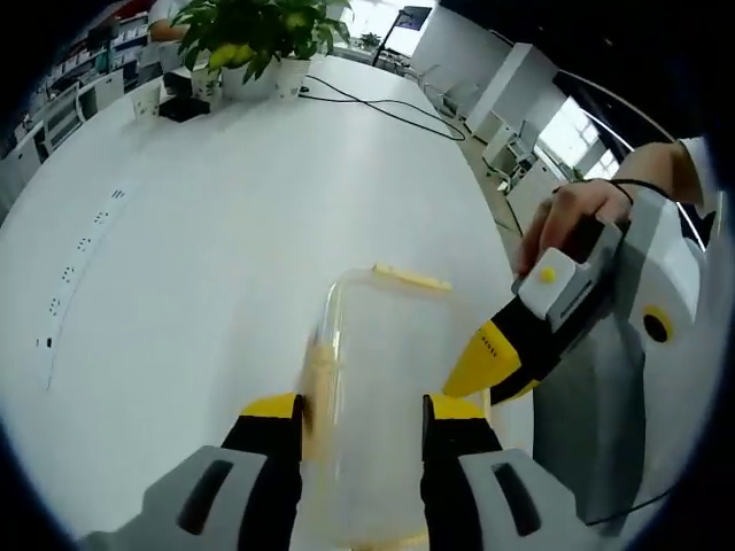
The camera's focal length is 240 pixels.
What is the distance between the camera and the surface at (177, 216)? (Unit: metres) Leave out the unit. 0.200
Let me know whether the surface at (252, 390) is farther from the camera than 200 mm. Nope.
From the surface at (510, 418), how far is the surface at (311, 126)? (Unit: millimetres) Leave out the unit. 545
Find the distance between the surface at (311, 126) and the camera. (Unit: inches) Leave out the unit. 14.6
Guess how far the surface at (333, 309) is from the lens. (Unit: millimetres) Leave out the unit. 214
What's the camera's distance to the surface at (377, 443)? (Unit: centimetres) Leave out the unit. 16.6
